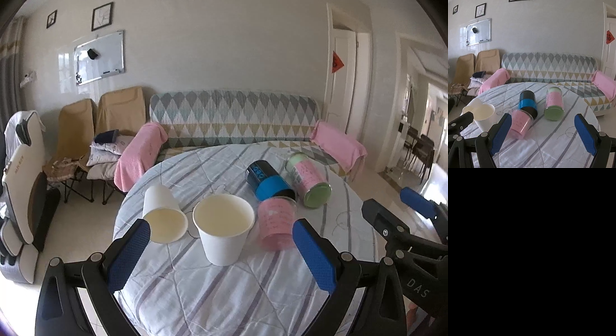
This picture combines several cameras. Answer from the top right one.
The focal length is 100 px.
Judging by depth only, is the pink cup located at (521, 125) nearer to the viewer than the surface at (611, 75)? yes
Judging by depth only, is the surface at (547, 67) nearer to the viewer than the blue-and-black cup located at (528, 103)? no
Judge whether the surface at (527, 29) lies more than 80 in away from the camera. no
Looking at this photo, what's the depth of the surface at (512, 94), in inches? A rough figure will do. 18 in
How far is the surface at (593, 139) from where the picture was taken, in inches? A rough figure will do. 2 in
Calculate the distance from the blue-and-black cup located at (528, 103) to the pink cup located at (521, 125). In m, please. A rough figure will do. 0.08 m
